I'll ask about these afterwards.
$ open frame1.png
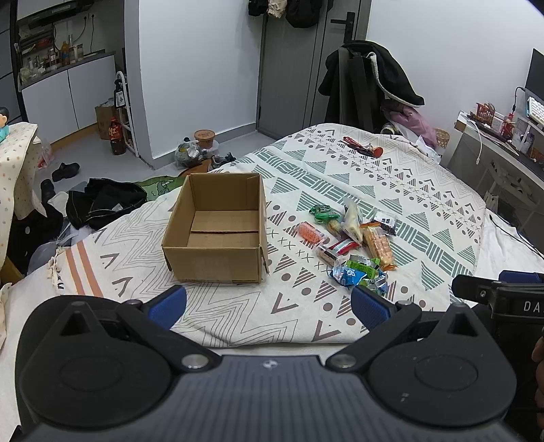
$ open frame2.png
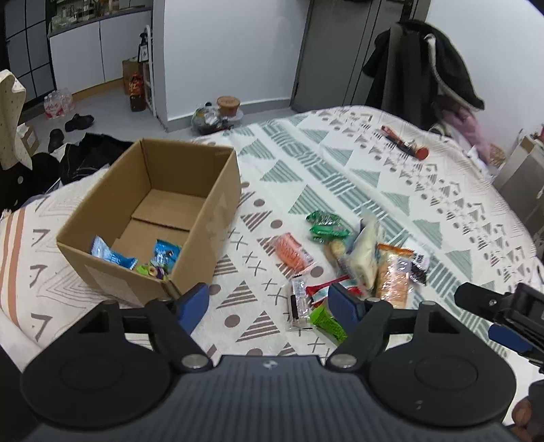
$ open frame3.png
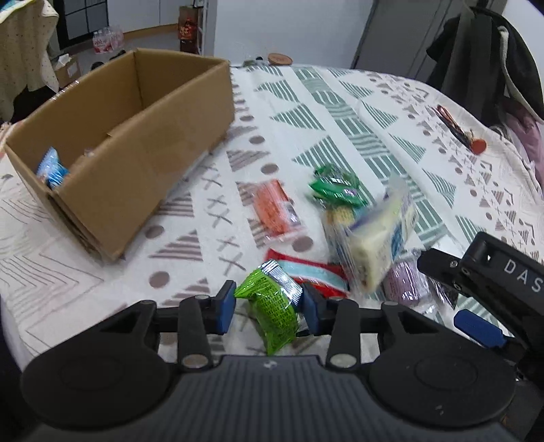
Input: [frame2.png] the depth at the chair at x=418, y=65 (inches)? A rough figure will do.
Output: 22in.
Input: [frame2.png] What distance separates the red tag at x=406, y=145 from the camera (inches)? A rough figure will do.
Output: 23in.
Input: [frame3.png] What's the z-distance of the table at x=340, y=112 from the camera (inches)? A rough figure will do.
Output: 14in.
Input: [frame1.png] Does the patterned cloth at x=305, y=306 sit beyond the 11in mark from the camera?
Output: Yes.
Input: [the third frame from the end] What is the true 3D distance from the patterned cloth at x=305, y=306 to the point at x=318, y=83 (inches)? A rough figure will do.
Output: 58in.
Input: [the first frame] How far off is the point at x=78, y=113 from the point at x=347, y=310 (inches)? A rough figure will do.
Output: 103in.
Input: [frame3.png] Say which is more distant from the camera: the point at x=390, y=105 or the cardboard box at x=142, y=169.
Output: The point at x=390, y=105.
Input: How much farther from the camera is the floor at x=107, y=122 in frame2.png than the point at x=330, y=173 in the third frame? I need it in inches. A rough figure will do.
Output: 44in.
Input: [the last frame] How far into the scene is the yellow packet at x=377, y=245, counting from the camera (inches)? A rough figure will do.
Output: 6in.
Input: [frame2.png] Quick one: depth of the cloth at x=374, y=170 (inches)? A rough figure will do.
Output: 19in.
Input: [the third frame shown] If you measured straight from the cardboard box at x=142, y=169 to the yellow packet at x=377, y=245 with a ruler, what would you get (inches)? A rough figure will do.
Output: 7in.
